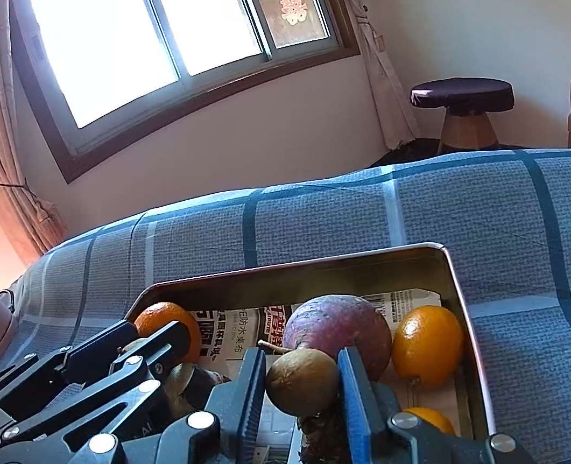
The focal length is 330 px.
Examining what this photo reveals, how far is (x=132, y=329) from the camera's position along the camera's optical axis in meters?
0.172

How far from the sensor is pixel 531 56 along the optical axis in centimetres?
139.8

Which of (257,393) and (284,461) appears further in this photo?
(284,461)

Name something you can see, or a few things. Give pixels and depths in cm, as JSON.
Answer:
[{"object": "tray", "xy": [450, 278], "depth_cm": 14.2}, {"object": "purple fruit", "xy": [338, 328], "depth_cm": 12.8}, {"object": "orange", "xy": [427, 344], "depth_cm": 12.3}]

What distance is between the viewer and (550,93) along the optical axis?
1.433 m

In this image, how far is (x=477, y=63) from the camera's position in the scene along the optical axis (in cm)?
169.3

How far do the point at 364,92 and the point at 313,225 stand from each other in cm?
206.1

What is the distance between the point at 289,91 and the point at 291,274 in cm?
160.5

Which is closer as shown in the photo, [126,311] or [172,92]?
[126,311]

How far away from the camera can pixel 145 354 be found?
0.439 ft

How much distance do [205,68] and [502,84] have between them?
1.542 m

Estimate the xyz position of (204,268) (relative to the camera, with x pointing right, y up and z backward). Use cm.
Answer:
(-6.3, -2.8, -25.3)

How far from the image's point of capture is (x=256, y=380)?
95 millimetres

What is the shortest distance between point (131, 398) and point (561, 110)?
2380 millimetres

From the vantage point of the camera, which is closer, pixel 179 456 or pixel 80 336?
pixel 179 456

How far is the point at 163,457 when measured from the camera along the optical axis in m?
0.056

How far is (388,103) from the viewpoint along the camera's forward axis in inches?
79.81

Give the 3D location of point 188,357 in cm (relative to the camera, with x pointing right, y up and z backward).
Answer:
(-6.0, -7.5, -18.6)
